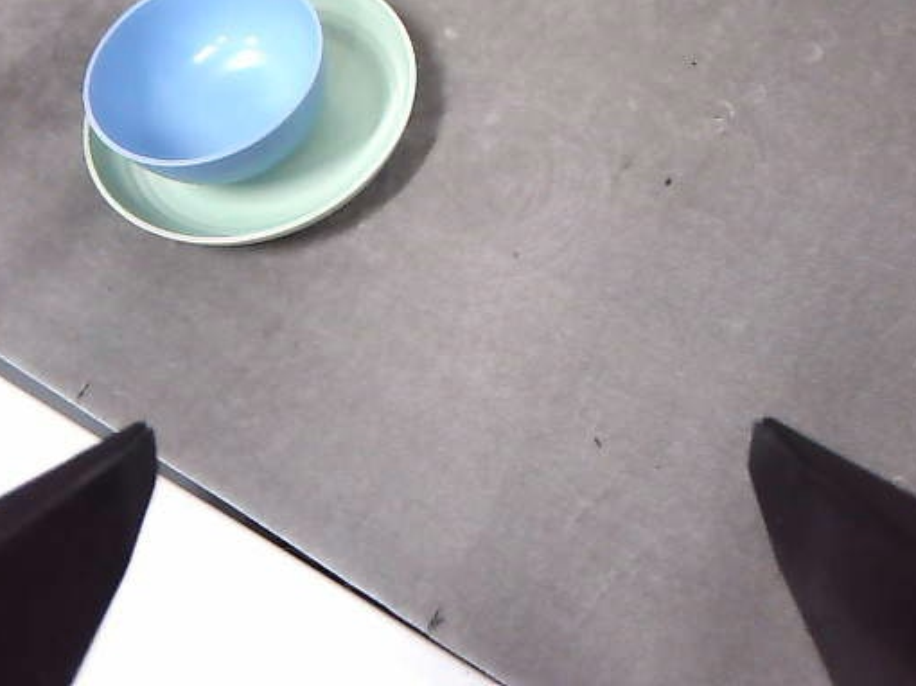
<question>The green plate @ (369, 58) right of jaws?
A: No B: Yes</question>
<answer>A: No</answer>
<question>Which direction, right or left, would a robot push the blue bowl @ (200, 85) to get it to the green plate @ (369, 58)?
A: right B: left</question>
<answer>A: right</answer>
